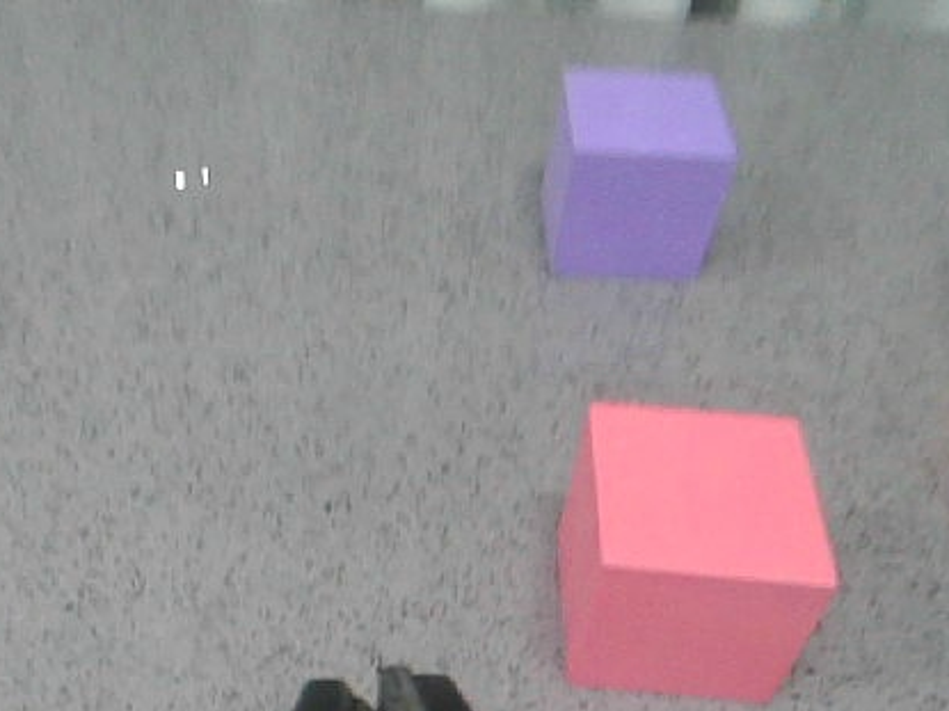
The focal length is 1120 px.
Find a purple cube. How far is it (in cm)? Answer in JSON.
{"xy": [641, 161], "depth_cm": 41.7}
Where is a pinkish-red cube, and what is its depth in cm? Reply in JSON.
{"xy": [698, 572], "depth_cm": 28.5}
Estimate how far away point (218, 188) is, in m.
0.49
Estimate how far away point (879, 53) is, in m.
0.58
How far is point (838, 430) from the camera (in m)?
0.40
